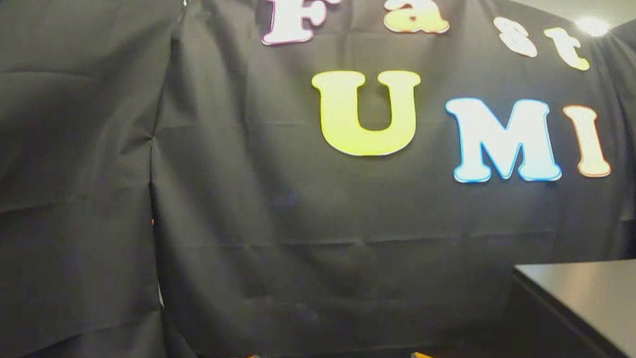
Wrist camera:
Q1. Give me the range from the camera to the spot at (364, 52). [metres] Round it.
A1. Its depth is about 0.93 m.

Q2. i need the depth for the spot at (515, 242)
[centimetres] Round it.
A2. About 76 cm from the camera.

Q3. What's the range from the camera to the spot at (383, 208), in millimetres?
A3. About 853 mm from the camera.

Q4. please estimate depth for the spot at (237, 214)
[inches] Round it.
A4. I'd estimate 33 in.

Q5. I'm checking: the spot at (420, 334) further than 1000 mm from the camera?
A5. no

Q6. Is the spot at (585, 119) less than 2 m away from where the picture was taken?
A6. yes

